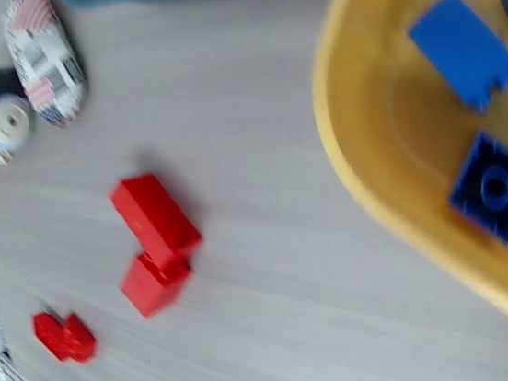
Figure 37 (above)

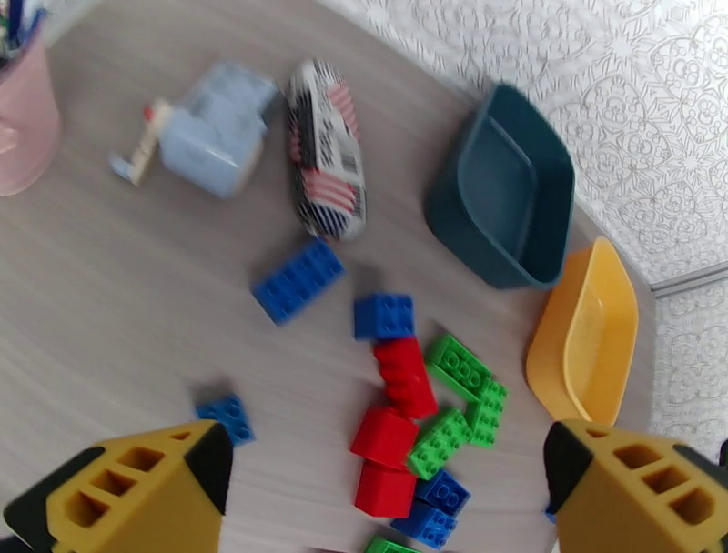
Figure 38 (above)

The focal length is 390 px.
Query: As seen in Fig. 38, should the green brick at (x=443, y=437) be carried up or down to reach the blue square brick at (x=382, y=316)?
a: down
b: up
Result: b
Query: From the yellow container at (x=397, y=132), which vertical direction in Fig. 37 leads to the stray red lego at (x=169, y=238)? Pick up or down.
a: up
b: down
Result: b
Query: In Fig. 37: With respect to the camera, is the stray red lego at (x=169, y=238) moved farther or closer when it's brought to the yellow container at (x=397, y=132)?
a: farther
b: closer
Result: b
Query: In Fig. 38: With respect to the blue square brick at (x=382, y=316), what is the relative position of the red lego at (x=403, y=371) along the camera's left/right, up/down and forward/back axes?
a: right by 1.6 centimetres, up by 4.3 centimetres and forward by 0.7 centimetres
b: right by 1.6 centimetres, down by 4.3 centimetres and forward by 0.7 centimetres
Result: b
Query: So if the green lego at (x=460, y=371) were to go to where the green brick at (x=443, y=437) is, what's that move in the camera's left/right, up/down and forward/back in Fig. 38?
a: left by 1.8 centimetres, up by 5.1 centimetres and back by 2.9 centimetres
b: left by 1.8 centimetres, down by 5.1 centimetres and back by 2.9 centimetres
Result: b
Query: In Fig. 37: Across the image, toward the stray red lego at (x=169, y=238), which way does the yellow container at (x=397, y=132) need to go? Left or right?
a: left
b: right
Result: a
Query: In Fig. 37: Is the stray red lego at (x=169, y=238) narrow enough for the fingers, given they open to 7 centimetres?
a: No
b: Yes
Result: b
